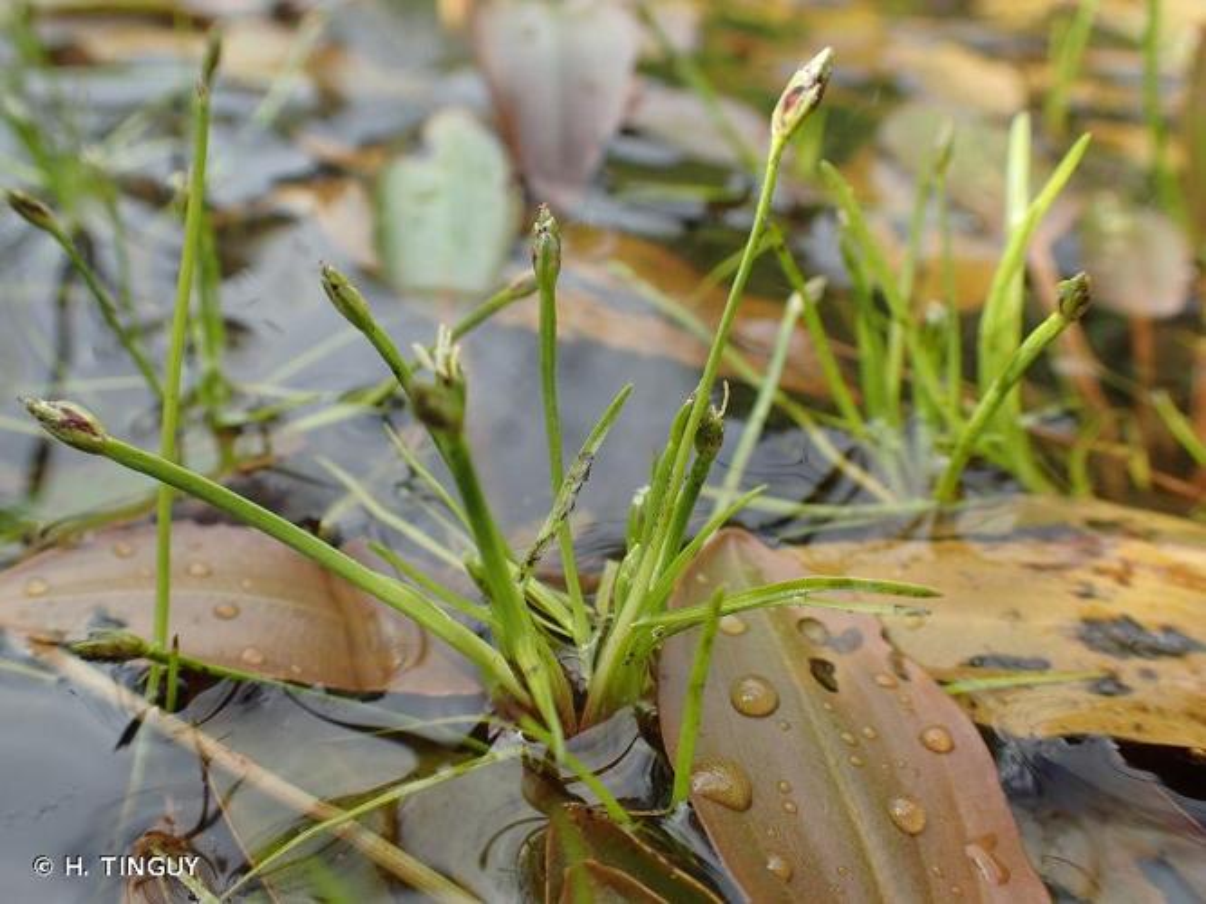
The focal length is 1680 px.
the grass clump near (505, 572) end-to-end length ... 0.067 m
